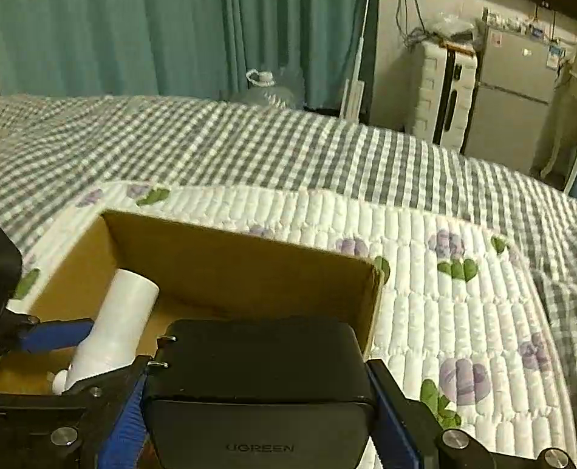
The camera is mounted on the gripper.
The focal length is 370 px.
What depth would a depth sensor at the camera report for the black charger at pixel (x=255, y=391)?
Around 3.6 inches.

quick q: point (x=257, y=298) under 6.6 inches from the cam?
No

